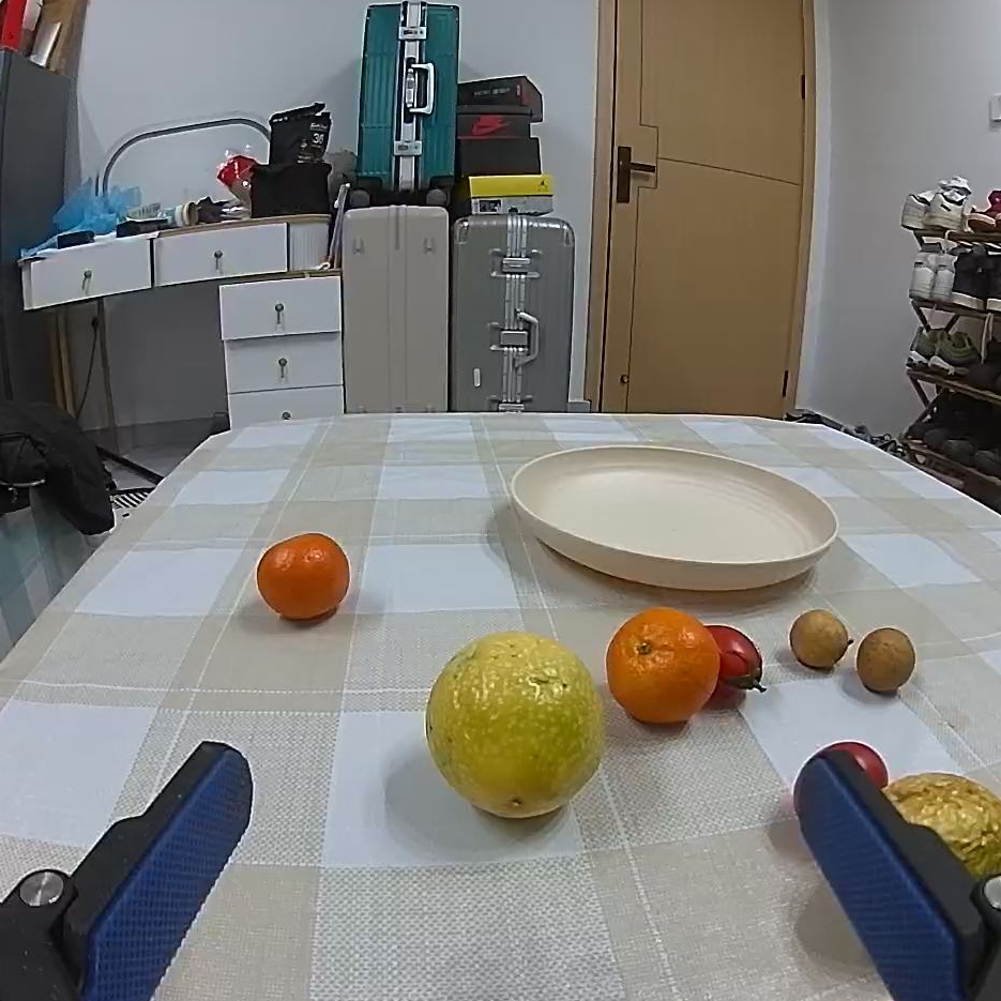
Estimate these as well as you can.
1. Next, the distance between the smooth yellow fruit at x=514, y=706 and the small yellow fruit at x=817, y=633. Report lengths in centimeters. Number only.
16.5
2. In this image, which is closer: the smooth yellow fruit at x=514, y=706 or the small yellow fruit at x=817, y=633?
smooth yellow fruit
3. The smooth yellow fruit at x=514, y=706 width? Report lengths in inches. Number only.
1.9
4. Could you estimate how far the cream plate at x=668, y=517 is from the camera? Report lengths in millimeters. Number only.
421
